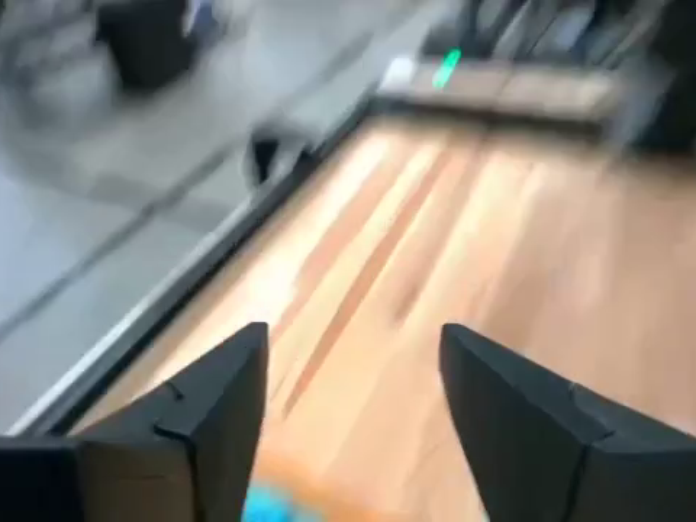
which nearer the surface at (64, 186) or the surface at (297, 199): The surface at (297, 199).
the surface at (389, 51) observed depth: 3.22 metres.
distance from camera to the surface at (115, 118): 2.83 metres.
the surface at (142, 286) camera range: 1.69 metres.
